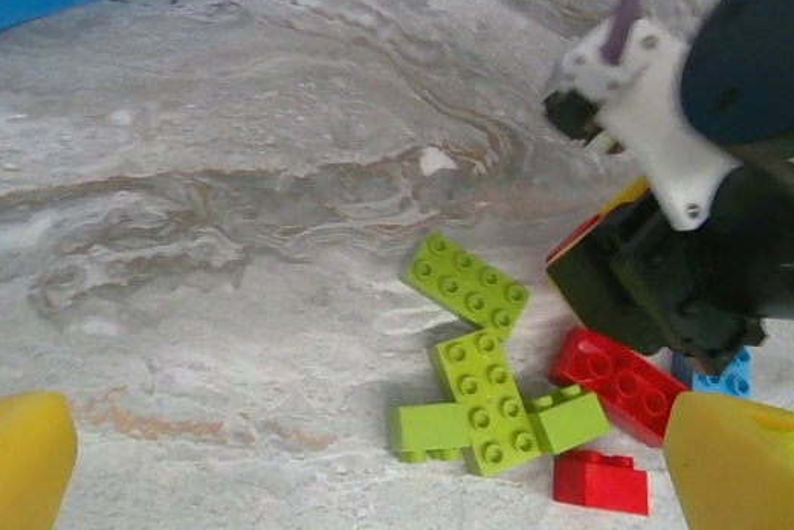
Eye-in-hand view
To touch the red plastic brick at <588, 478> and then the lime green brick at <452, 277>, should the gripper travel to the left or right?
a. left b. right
a.

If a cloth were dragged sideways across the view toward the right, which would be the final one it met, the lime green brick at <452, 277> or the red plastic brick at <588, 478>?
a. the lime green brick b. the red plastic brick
b.

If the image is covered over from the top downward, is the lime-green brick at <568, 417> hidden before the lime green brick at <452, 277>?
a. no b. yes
a.

